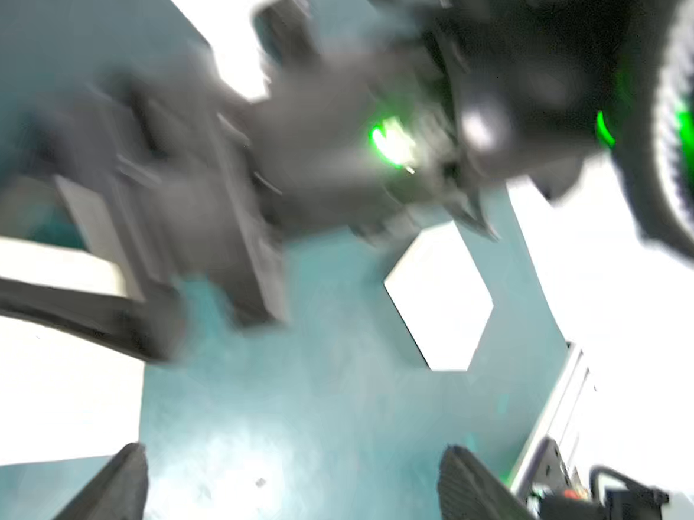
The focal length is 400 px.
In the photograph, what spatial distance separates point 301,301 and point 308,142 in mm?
195

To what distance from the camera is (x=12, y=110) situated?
0.177 metres

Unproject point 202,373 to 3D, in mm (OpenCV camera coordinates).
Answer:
(-86, 62, 226)

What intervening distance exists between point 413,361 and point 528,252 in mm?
319

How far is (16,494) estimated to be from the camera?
0.156 m

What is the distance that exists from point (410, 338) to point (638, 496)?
0.254 meters

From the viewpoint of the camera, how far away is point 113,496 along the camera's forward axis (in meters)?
0.075

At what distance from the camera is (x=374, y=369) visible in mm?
332

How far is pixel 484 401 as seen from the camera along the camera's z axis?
0.441m

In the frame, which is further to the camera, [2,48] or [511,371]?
[511,371]

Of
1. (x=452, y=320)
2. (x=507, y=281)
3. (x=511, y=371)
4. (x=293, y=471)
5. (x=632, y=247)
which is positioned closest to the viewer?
(x=293, y=471)

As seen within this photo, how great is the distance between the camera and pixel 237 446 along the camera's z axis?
23.5 centimetres

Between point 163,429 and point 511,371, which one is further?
point 511,371

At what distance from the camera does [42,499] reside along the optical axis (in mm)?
163

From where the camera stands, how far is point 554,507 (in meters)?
0.463

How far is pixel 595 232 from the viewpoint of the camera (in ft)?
1.983

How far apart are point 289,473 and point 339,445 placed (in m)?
0.047

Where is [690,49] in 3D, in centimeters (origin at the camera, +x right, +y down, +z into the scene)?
(5.4, -3.1, 7.0)

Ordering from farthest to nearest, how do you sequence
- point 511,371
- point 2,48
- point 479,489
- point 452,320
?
point 511,371
point 452,320
point 2,48
point 479,489

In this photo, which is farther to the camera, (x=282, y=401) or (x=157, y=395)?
(x=282, y=401)

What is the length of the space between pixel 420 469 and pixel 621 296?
43.5 centimetres

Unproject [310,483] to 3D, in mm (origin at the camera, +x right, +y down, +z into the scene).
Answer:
(-26, 138, 267)

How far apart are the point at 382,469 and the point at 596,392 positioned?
496mm
